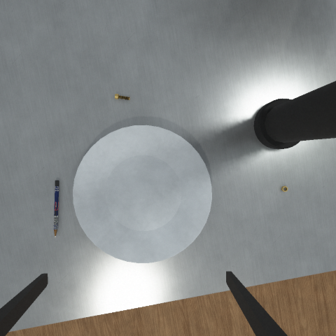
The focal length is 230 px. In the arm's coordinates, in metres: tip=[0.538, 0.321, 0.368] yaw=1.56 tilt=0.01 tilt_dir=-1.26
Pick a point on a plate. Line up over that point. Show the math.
Plate: pixel (142, 194)
Spot straight below the gripper: (151, 194)
Offset right in the image ≈ -0.017 m
Offset up in the image ≈ 0.001 m
Image right, in the arm's axes = (cos(yaw), sin(yaw)) = (cos(1.56), sin(1.56)) = (0.011, 1.000)
Image up, in the arm's axes = (-sin(yaw), cos(yaw)) = (-1.000, 0.011)
Move = offset right × image right + offset up × image up = -0.017 × (0.011, 1.000) + 0.001 × (-1.000, 0.011) = (-0.001, -0.017) m
New position = tip + move = (0.538, 0.321) + (-0.001, -0.017) = (0.537, 0.304) m
Length of the move = √((-0.001)² + (-0.017)²) = 0.017 m
Already lined up (within 0.02 m)? 0.017 < 0.02, so yes
